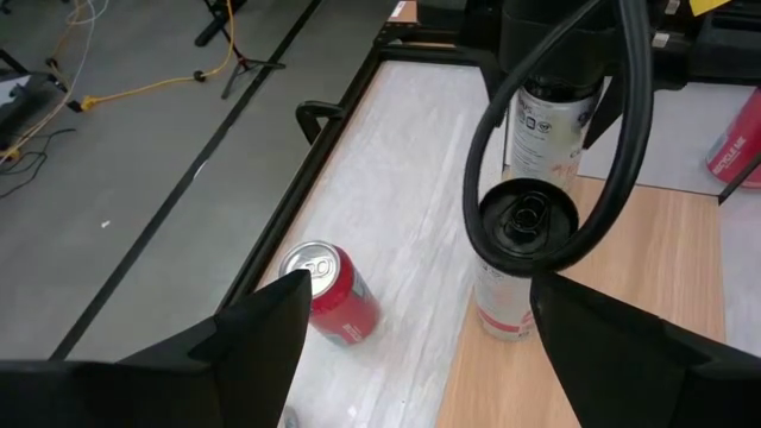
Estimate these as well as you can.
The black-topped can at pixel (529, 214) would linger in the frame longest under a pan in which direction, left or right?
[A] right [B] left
A

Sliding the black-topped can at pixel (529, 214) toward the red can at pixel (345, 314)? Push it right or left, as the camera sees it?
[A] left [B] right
A

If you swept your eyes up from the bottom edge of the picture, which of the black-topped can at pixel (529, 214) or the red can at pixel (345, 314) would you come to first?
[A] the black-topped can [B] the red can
B

